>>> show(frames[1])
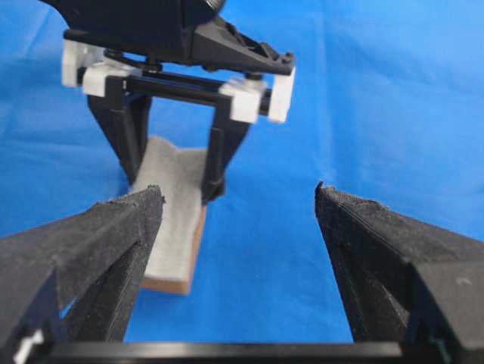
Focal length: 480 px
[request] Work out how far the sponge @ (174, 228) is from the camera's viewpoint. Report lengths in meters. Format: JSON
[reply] {"value_m": 0.289}
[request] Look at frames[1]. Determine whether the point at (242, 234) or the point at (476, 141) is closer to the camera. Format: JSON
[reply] {"value": "point at (242, 234)"}
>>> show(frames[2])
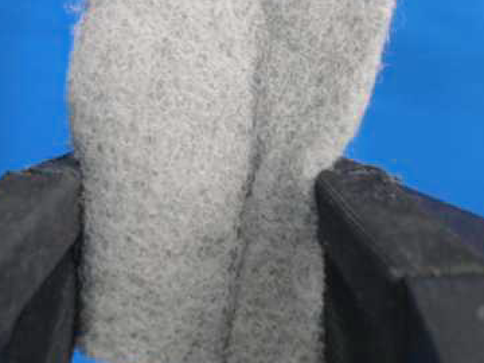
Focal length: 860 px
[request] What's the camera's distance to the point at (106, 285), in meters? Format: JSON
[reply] {"value_m": 0.141}
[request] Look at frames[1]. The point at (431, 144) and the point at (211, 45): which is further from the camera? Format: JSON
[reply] {"value": "point at (431, 144)"}
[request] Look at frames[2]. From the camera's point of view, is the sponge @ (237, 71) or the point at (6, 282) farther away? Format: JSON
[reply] {"value": "sponge @ (237, 71)"}
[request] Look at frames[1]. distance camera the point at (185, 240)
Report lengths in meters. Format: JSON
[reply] {"value_m": 0.285}
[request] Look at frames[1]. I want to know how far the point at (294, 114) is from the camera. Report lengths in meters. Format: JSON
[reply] {"value_m": 0.406}
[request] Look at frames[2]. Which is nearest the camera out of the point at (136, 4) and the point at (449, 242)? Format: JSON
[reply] {"value": "point at (449, 242)"}
